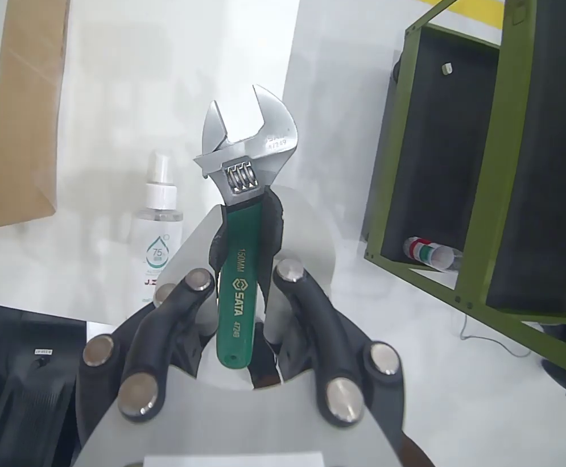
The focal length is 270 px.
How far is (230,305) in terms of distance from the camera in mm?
133

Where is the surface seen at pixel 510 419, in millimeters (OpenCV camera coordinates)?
(952, 778, 1205)

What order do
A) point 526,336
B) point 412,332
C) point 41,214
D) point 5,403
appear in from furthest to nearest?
point 412,332 > point 5,403 > point 526,336 > point 41,214

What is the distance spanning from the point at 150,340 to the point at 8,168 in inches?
7.33

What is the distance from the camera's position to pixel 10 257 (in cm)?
21.0

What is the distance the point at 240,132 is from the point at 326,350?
19.6 centimetres

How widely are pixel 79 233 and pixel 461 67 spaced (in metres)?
0.980

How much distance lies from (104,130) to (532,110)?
0.686 meters

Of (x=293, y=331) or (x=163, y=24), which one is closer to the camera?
(x=293, y=331)

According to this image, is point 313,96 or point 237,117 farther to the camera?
point 313,96

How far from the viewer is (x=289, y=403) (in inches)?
2.41

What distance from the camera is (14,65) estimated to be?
0.466ft

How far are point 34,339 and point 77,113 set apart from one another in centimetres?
66.4

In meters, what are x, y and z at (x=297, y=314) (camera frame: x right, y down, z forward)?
(0.004, 0.024, 0.085)

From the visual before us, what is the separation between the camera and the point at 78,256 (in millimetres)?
221

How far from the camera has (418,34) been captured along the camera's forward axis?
26.80 inches

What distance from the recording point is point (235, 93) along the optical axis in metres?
0.217

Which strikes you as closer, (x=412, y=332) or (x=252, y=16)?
(x=252, y=16)

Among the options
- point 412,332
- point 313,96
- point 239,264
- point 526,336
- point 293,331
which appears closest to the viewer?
point 293,331

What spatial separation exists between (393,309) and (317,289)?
3.259 feet

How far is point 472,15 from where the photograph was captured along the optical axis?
2.838ft

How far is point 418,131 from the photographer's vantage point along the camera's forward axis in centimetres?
75.8

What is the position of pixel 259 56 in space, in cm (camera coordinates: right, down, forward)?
(-2.0, -14.9, 21.5)
